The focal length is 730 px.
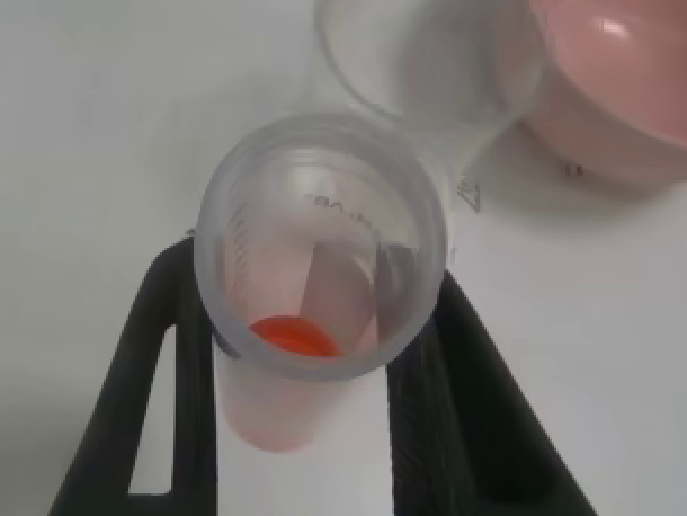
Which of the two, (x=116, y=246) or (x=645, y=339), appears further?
(x=645, y=339)

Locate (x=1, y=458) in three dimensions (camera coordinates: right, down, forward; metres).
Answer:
(-0.130, 0.076, 0.259)

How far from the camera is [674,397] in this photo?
338 mm

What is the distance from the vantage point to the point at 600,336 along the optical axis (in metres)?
0.340

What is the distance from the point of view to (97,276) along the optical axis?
29.4cm

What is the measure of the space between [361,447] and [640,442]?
122mm

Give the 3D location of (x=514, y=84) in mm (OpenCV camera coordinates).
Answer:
(56, -58, 261)

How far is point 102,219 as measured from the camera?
0.304 m

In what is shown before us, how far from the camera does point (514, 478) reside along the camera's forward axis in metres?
0.086

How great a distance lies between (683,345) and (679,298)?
0.073 feet

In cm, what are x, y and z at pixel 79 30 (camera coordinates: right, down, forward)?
(-12.4, -10.7, 33.5)

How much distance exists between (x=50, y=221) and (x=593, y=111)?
222 mm

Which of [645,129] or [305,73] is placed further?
[305,73]

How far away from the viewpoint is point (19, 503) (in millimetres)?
255

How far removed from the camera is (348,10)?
0.260 metres

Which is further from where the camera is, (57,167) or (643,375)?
(643,375)

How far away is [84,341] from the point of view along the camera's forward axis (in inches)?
11.15

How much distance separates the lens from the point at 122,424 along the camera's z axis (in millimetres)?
87

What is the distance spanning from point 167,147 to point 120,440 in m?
0.255

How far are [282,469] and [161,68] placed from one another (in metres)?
0.190

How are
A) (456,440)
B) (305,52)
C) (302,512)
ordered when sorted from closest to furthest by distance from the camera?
(456,440) → (302,512) → (305,52)

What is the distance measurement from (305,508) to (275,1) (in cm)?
24.0

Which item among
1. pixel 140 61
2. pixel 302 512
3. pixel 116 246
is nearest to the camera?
pixel 302 512
